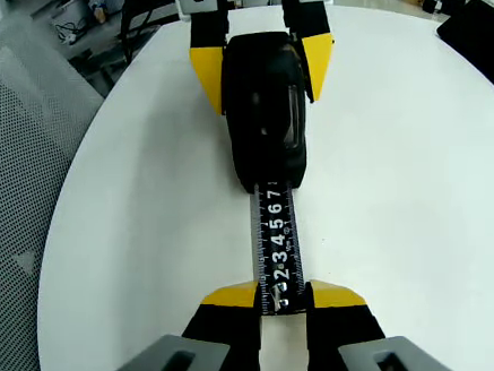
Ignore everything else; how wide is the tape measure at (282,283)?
I'd say 0.9 inches.
